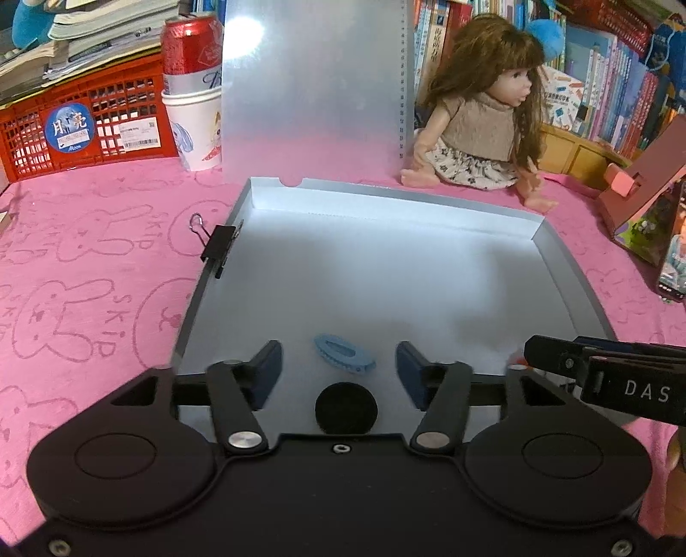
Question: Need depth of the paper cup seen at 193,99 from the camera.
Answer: 27.0cm

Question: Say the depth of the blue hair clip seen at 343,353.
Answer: 18.5cm

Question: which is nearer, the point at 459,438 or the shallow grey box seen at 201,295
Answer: The point at 459,438

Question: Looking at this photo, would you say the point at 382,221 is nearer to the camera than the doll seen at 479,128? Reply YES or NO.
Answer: YES

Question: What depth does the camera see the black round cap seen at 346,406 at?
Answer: 16.3cm

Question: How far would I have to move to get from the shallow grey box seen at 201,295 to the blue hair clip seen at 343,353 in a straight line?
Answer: 9.2cm

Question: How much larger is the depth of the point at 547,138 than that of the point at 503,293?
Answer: 17.4cm

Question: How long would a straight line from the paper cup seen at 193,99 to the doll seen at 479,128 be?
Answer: 33.1cm

